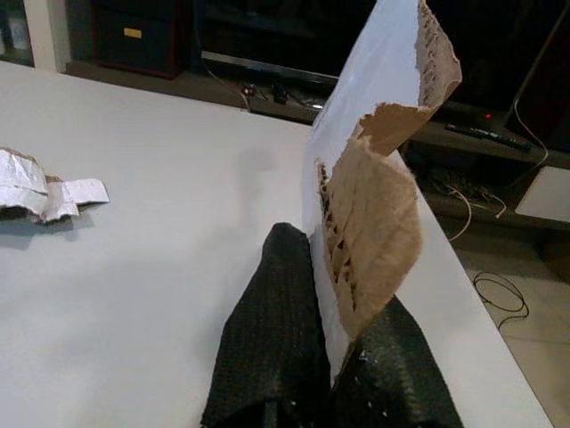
Estimate the distance from the camera to point (x=321, y=345). (Unit: metres) Number only. -> 0.06
From the viewpoint of this shot, is point (x=435, y=364) under 0.1 meters away? Return a boolean. -> true
What is the distance between the camera and point (x=91, y=259)? (Unit: metres) Number only. -> 0.24
Can you tell how far point (x=112, y=262) is from the camera? (Unit: metres) Number only. -> 0.25
